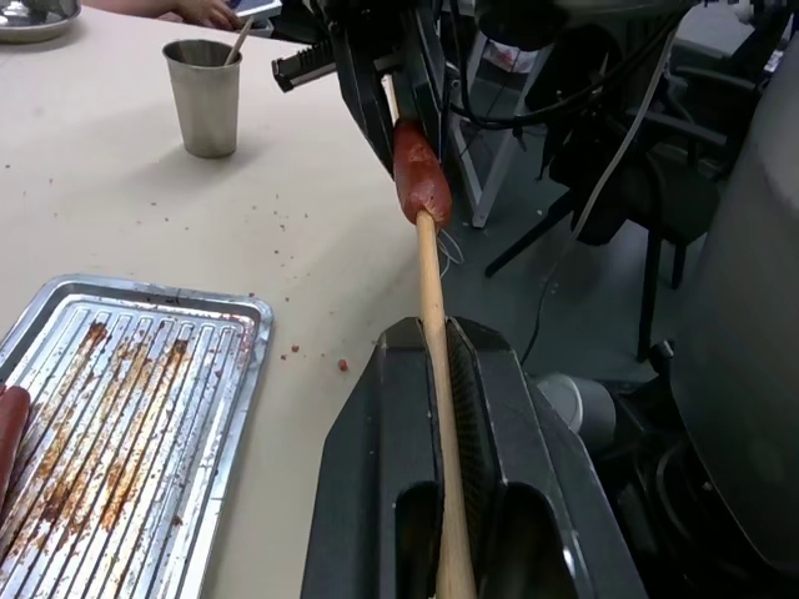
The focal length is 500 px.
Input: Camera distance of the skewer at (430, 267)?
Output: Roughly 11.7 cm from the viewpoint.
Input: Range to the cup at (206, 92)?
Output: About 40.4 cm from the camera.
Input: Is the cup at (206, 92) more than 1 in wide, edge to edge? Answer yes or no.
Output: Yes
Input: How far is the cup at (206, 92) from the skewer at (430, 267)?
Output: The distance is about 36.8 cm.
